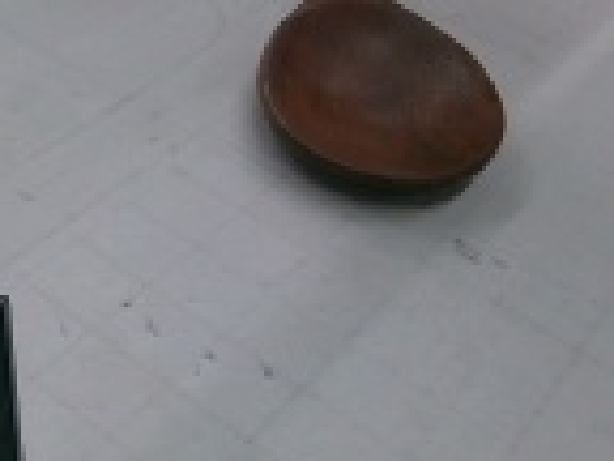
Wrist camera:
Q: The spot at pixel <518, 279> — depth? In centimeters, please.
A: Maybe 25.6 cm.
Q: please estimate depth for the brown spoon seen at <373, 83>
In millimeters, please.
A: I'd say 284 mm.
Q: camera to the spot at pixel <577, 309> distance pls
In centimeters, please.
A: 25.1 cm or so.
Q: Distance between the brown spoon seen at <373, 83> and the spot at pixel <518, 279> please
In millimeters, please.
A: Estimated: 75 mm.
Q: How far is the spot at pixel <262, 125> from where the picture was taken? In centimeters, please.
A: Its depth is about 28.7 cm.
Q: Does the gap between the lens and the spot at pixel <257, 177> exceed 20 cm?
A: Yep.
